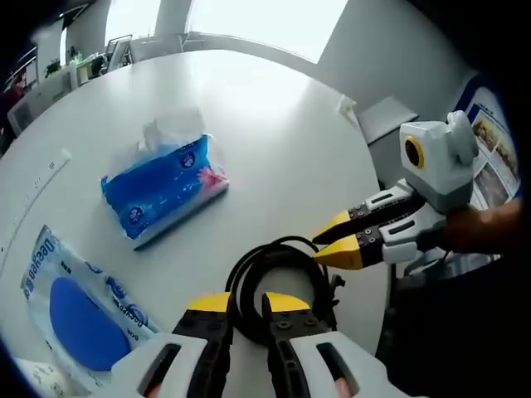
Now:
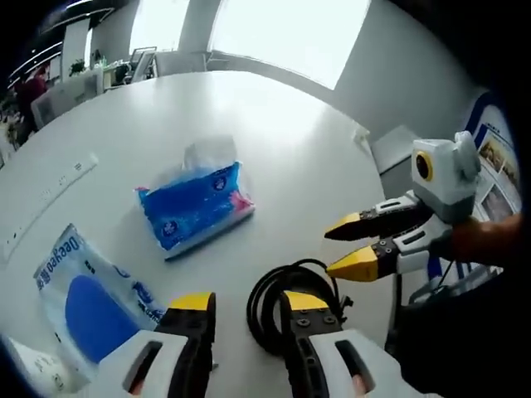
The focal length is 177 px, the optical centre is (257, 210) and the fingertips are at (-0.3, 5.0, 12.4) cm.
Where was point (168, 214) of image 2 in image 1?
[132, 200]
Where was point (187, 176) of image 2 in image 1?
[149, 156]
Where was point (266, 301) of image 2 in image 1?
[246, 284]
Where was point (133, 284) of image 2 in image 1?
[106, 280]
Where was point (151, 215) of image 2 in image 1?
[114, 203]
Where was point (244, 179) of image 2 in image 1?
[215, 153]
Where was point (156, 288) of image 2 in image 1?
[127, 281]
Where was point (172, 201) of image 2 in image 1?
[135, 186]
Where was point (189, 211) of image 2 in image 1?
[155, 194]
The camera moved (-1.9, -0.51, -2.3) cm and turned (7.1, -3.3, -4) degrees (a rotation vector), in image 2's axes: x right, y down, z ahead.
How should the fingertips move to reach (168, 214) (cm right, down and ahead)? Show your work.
Match in image 1: (132, 200)
Lens distortion: too large to triangulate
Depth: about 17.3 cm
Right of the camera: about -9.5 cm
Down from the camera: about 0.5 cm
Offset = (right, down, depth) - fingertips = (-9.5, 0.5, 17.3) - (-0.3, 5.0, 12.4) = (-9.2, -4.5, 4.9) cm
Between the fingers? no
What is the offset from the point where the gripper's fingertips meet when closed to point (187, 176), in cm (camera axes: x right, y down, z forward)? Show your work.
Match in image 1: (149, 156)
Lens distortion: too large to triangulate
Depth: about 18.1 cm
Right of the camera: about -7.7 cm
Down from the camera: about -3.8 cm
Offset = (right, down, depth) - fingertips = (-7.7, -3.8, 18.1) - (-0.3, 5.0, 12.4) = (-7.4, -8.8, 5.7) cm
Between the fingers? no
